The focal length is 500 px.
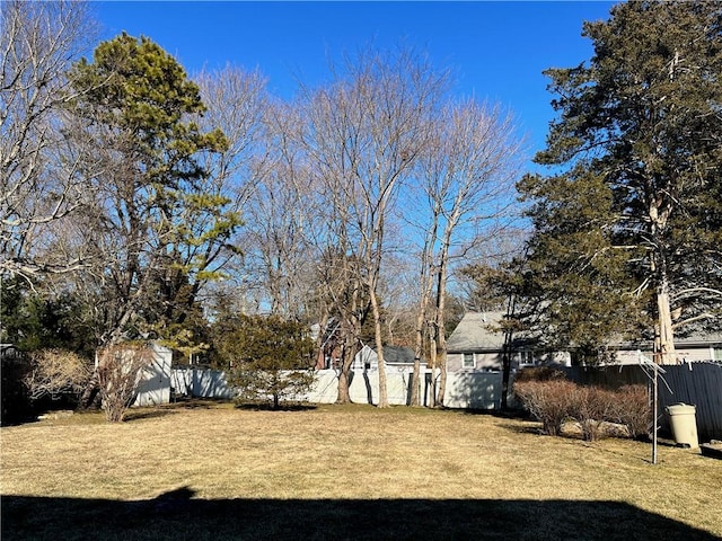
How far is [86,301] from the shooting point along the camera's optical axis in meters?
17.8

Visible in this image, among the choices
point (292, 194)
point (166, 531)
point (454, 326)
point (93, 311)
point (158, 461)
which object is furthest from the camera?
point (454, 326)

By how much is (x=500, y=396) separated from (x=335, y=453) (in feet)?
44.6

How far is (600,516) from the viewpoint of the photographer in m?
5.16

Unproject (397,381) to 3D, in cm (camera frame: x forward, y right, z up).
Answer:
(2298, 168, -510)

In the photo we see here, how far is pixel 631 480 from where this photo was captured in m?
6.77

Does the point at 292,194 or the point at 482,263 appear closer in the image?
the point at 482,263

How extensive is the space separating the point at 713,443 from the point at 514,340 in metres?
12.2

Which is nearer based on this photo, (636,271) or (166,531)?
(166,531)

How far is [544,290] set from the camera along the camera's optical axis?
13.5 m

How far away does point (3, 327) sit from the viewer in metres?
16.2

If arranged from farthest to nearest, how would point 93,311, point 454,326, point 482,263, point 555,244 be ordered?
point 454,326
point 482,263
point 93,311
point 555,244

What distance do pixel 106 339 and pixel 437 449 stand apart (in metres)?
12.7

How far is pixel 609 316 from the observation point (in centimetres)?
1198

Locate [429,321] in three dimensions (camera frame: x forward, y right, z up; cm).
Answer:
(2433, 332, -250)

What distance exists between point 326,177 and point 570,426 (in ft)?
45.0

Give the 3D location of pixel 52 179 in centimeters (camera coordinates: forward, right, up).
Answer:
(1574, -971, 286)

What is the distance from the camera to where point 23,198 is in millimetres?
13367

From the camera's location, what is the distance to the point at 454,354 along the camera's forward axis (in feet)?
99.5

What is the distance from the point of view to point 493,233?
22.1 metres

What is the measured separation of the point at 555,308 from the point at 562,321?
0.46 m

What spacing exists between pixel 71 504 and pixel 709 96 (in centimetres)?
1506

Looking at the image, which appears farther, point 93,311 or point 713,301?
point 93,311
